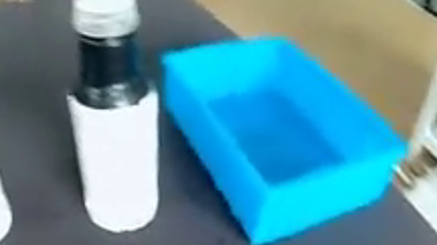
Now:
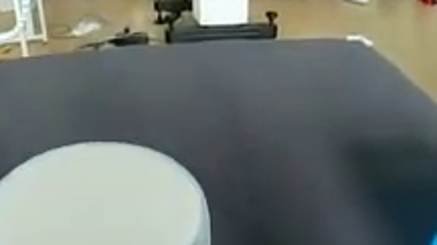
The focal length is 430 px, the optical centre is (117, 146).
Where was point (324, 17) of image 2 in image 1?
out of view
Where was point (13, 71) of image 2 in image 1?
out of view
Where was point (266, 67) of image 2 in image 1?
hidden
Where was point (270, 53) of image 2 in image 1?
out of view
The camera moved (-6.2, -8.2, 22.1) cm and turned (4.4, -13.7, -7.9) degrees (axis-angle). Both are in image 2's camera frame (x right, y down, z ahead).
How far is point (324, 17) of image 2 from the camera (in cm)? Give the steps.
Match in image 1: out of view, so can't triangulate
Estimated depth ≈ 295.8 cm
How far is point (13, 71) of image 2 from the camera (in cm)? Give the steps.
Match in image 1: out of view, so can't triangulate
Estimated depth ≈ 59.3 cm
